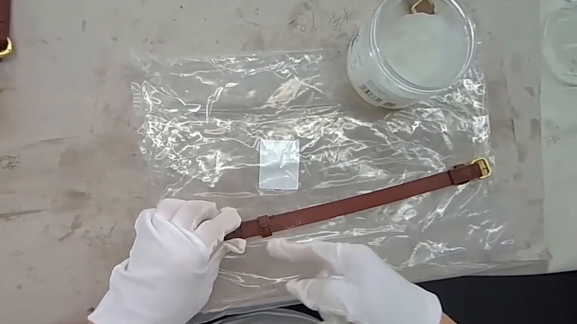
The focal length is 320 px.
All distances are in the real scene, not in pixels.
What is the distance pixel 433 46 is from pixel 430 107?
0.066m

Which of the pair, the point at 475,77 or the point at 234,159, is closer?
the point at 234,159

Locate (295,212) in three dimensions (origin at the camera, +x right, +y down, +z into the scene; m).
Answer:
(0.007, 0.050, 0.316)

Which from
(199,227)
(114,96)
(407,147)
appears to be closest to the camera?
(199,227)

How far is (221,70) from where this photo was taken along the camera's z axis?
30.2cm

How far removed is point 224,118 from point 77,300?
209mm

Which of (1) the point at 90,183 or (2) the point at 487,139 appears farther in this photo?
(2) the point at 487,139

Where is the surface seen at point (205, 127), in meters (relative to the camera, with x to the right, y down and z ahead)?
(-0.081, -0.033, 0.304)

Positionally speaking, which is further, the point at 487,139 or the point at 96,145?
the point at 487,139

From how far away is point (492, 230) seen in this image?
0.352 meters

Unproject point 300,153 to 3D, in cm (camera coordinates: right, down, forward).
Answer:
(1.2, -0.8, 32.1)

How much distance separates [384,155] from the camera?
0.341m

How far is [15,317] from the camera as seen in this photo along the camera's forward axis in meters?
0.255

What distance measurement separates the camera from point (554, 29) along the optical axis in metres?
0.408

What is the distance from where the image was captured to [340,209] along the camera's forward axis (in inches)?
12.86

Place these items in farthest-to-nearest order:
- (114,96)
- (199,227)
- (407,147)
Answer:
(407,147) → (114,96) → (199,227)

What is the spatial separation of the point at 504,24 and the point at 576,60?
12.6cm

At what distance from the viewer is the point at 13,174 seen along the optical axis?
267 mm

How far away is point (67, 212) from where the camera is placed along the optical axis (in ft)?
0.893

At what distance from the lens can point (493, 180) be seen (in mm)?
360

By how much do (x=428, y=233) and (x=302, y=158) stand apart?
6.14 inches

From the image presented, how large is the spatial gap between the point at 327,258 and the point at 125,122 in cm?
22.1

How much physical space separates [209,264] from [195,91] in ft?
0.534
